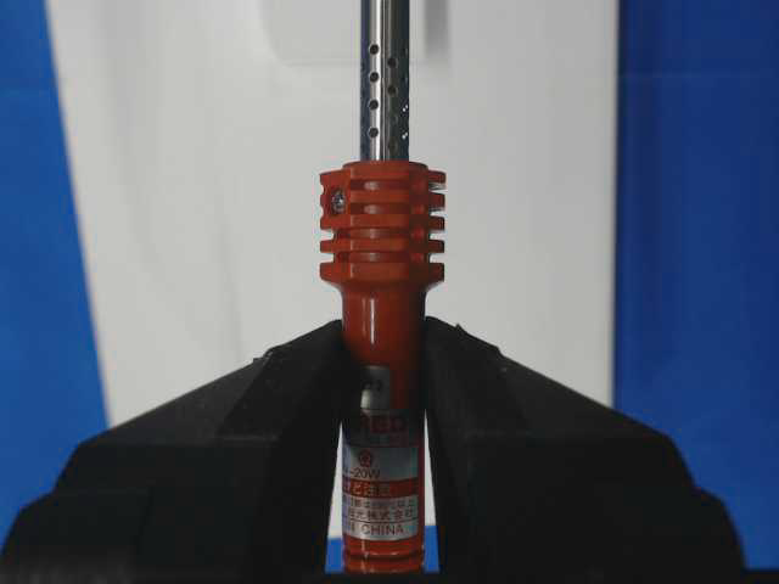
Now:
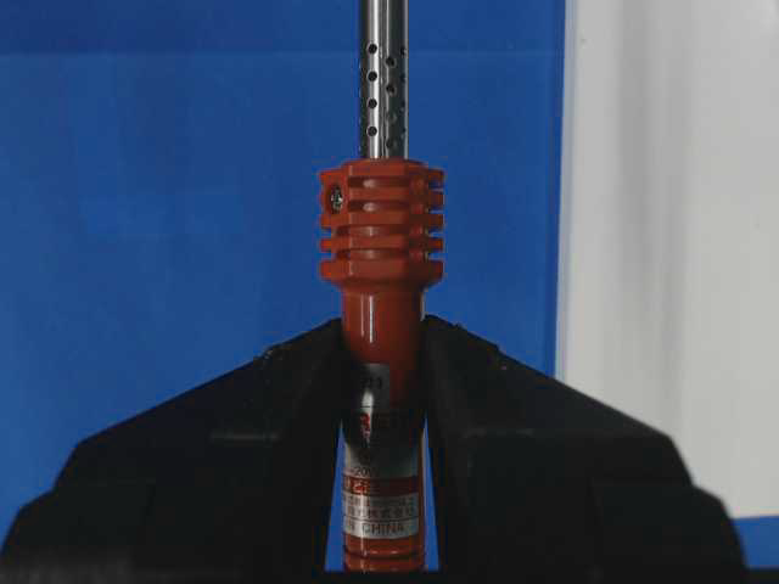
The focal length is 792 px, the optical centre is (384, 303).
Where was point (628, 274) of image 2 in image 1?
[177, 321]
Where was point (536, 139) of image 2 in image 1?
[59, 194]
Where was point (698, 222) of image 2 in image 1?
[240, 267]
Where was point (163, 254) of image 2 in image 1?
out of view
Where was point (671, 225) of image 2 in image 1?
[213, 272]
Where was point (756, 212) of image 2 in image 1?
[298, 255]
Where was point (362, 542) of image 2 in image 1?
moved
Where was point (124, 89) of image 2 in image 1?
out of view
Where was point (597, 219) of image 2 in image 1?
[136, 270]
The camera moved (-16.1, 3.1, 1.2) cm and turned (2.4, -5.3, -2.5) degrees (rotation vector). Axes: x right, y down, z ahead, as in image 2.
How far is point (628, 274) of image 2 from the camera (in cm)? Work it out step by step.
In image 1: (177, 321)
Lens distortion: small
With the camera's turn undone = (177, 321) rotated by (-2.4, 5.3, 2.5) degrees = (252, 346)
Disparity in x = 252 - 628 = -376 px
Pixels from centre = 252 - 384 = -132 px
Depth = (focal length * move right - pixels from centre * move ahead) / disparity = (792 * (-16.1) - (-132) * 1.2) / (-376) = (-12751.2 - (-158.4)) / (-376) = -12592.8 / (-376) = 33.5 cm
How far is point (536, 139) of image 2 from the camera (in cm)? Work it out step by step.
In image 1: (59, 194)
Lens distortion: small
With the camera's turn undone = (59, 194) rotated by (-2.4, 5.3, 2.5) degrees = (147, 219)
Disparity in x = 147 - 536 = -389 px
Pixels from centre = 147 - 384 = -237 px
Depth = (focal length * move right - pixels from centre * move ahead) / disparity = (792 * (-16.1) - (-237) * 1.2) / (-389) = (-12751.2 - (-284.4)) / (-389) = -12466.8 / (-389) = 32.0 cm
